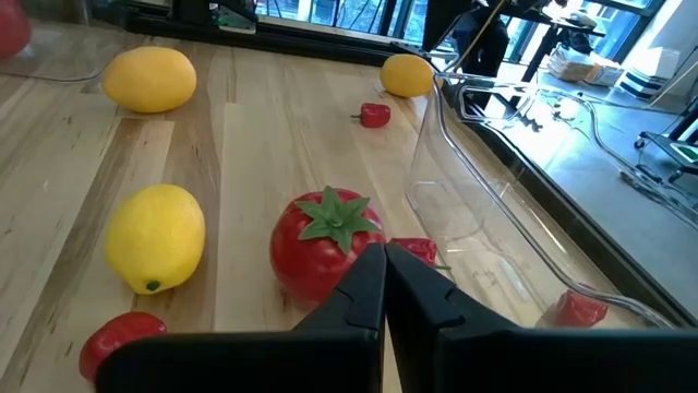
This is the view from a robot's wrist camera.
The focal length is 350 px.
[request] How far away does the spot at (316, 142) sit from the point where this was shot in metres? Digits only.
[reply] 0.4
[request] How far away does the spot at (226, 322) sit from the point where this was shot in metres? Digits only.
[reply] 0.2
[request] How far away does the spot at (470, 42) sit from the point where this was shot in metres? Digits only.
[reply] 2.5
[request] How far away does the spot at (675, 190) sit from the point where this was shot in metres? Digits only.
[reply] 2.6
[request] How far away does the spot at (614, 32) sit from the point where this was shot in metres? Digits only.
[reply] 4.2
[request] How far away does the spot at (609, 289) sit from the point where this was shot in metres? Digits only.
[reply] 0.3
